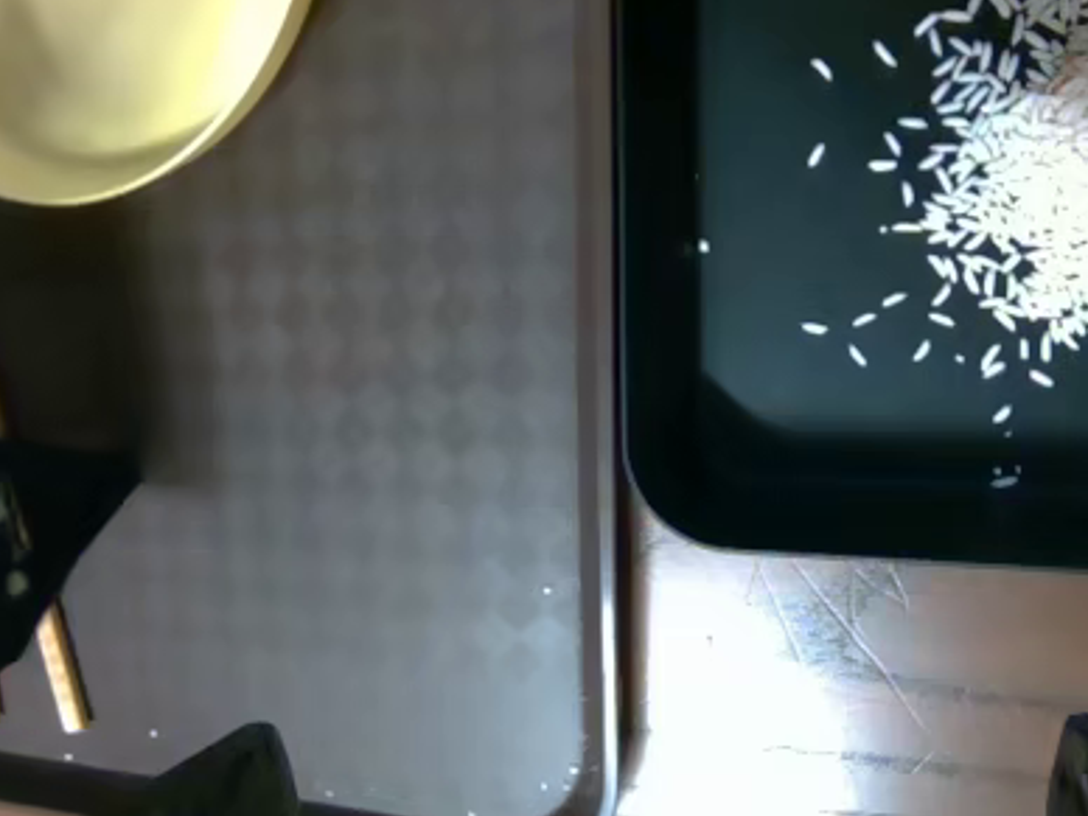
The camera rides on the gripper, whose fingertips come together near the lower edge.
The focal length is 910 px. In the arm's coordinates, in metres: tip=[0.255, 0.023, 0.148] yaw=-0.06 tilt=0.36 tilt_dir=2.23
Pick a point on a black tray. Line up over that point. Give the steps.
Black tray: pixel (794, 452)
Going straight down, the gripper lands at: (784, 529)
Offset right in the image: about -0.001 m
Offset up in the image: about 0.014 m
Image right, in the arm's axes = (cos(yaw), sin(yaw)) = (cos(-0.06), sin(-0.06)) = (0.998, -0.060)
Image up, in the arm's axes = (-sin(yaw), cos(yaw)) = (0.060, 0.998)
Move = offset right * image right + offset up * image up = -0.001 * (0.998, -0.060) + 0.014 * (0.060, 0.998) = (0.000, 0.014) m
New position = tip + move = (0.255, 0.023) + (0.000, 0.014) = (0.255, 0.037) m
Length of the move = sqrt(0.000^2 + 0.014^2) = 0.014 m
Lined up before the move (within 0.02 m)? 0.014 < 0.02, so yes
